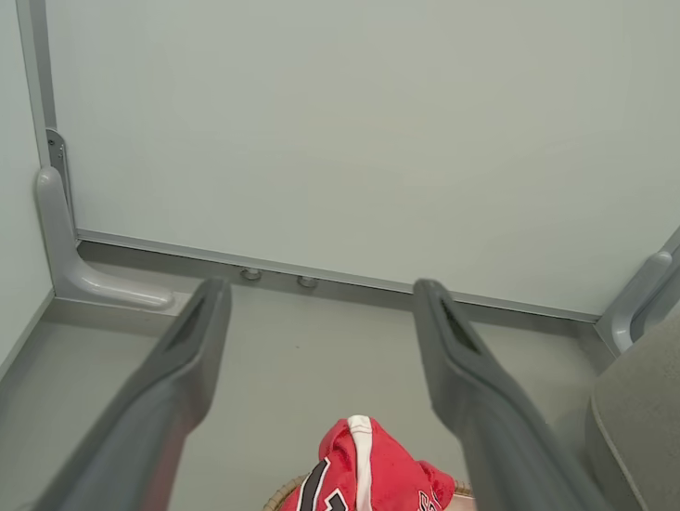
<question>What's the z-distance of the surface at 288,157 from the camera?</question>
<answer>63 centimeters.</answer>
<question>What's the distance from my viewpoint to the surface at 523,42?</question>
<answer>57 centimeters.</answer>
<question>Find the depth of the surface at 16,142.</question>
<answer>42 centimeters.</answer>
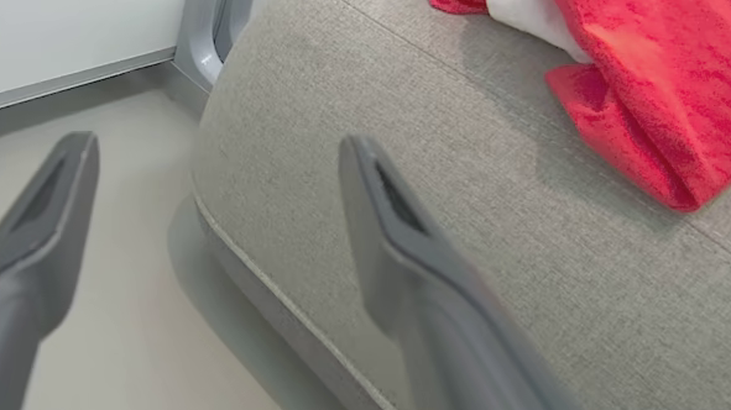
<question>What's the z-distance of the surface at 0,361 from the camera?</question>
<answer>6 centimeters.</answer>
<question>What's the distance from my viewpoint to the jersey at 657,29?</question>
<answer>32 centimeters.</answer>
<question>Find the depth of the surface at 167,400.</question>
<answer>49 centimeters.</answer>
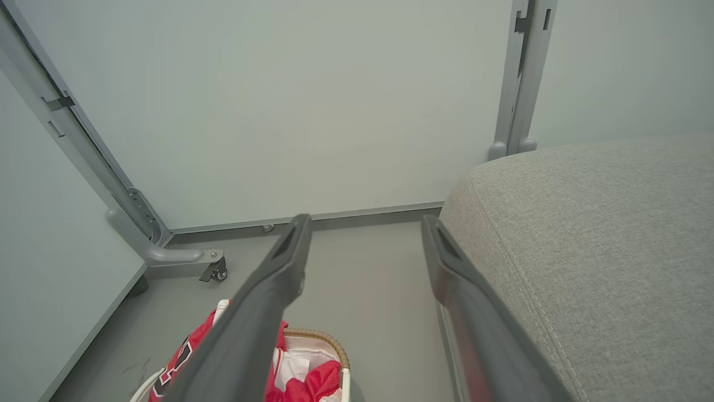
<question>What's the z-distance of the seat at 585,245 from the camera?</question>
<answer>24 centimeters.</answer>
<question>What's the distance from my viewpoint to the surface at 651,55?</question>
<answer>52 centimeters.</answer>
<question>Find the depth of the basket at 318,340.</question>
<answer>42 centimeters.</answer>
